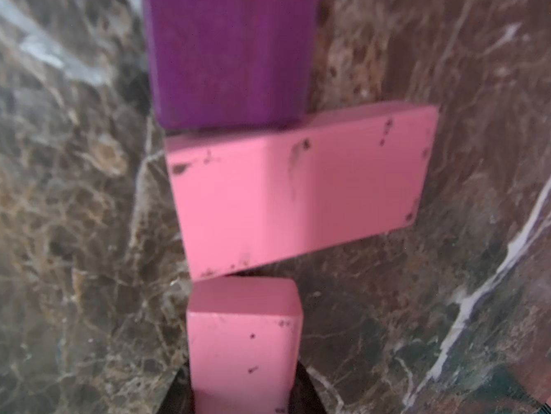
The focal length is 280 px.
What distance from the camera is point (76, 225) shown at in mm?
60

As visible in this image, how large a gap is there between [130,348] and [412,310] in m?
0.113

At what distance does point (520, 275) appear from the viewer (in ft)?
0.482

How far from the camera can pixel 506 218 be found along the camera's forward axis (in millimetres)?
123

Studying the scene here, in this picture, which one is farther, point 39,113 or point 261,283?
point 261,283

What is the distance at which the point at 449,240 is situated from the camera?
4.56 inches

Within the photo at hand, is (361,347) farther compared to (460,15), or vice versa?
(361,347)

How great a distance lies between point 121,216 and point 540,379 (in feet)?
0.972

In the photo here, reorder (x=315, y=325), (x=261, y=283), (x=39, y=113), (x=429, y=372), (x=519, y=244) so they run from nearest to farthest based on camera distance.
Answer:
(x=39, y=113) < (x=261, y=283) < (x=315, y=325) < (x=519, y=244) < (x=429, y=372)

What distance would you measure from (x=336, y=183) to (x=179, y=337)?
0.215ft

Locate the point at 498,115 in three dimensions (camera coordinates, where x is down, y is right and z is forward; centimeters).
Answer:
(-2.6, 6.8, 9.8)

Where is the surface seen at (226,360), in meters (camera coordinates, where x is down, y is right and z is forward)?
(0.037, -0.013, 0.069)

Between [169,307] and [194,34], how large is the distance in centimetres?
6.7

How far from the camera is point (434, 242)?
0.113m

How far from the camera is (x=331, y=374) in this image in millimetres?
126

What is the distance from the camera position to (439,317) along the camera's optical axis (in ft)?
0.451

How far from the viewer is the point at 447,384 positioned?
17.3 centimetres

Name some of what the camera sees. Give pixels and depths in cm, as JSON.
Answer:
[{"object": "crosswise light pink block", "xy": [299, 185], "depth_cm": 6.2}, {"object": "dark purple block", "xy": [230, 43], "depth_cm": 4.7}]
